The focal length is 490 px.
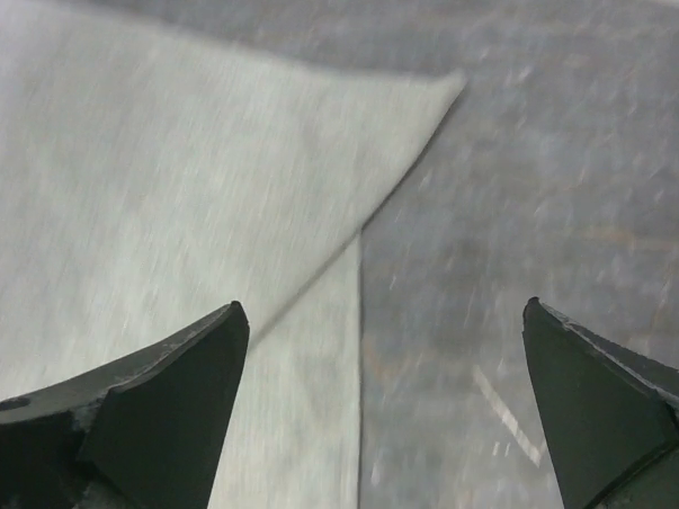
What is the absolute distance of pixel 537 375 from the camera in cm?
13.0

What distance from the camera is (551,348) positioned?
11.8 cm

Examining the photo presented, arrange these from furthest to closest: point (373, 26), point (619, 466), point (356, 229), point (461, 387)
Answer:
point (373, 26), point (356, 229), point (461, 387), point (619, 466)

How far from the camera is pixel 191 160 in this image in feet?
1.15

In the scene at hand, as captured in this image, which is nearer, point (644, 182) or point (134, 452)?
point (134, 452)

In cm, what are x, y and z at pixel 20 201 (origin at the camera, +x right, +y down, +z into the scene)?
(-22.1, -3.7, 36.2)

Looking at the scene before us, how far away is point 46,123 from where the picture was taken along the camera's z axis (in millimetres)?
370

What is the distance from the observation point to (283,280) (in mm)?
328

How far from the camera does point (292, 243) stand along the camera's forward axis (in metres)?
0.33

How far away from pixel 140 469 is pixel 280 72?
1.027 ft

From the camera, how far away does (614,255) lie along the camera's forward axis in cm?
30.2

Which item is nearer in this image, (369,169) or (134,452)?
(134,452)

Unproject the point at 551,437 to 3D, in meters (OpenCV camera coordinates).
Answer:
(0.054, 0.047, 0.118)

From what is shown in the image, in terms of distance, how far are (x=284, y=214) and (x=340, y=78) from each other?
106 millimetres

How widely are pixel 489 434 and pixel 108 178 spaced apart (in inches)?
12.15

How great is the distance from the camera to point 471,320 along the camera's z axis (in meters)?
0.31

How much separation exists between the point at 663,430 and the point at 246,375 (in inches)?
11.00

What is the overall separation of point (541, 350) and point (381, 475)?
0.21 m

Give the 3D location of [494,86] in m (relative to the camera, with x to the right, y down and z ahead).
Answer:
(0.109, -0.118, 0.332)

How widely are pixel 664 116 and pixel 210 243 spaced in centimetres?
32.3

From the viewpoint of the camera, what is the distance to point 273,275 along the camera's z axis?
329mm

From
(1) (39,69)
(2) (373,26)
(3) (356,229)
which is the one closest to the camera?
(3) (356,229)
